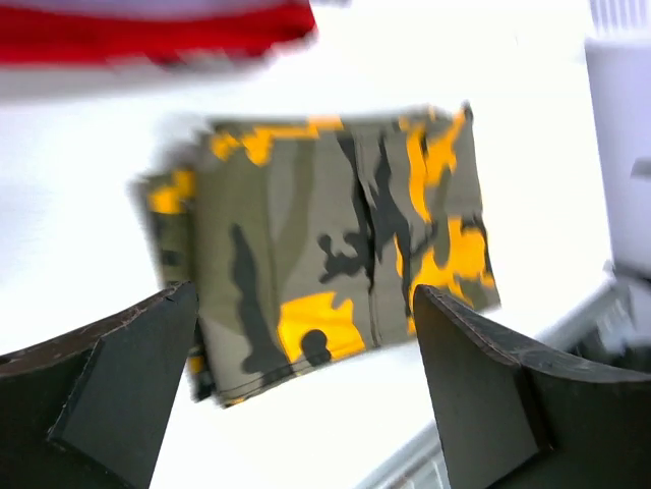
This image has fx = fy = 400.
Query: depth of the surface at (465, 165)
Result: 45.3 cm
Query: How far is the surface at (225, 26) from where the picture was taken?
Result: 25.3 cm
Query: what's the real distance the surface at (192, 385) to the surface at (31, 189)
Result: 17.6 cm
Query: does the surface at (397, 250) sit closer to the lens than the surface at (501, 237) does
Result: yes
Query: Work out how far the surface at (301, 256) is from the camera's viewpoint.
Result: 32.5 cm
Query: Which lies at a shorter distance from the camera: the surface at (31, 189) or the surface at (192, 385)?
Result: the surface at (31, 189)
Query: Can you measure the surface at (225, 26) to the surface at (501, 237)?
Result: 48.2 cm
Query: How far is the surface at (465, 165) from the surface at (301, 256)?
Result: 24.3 cm
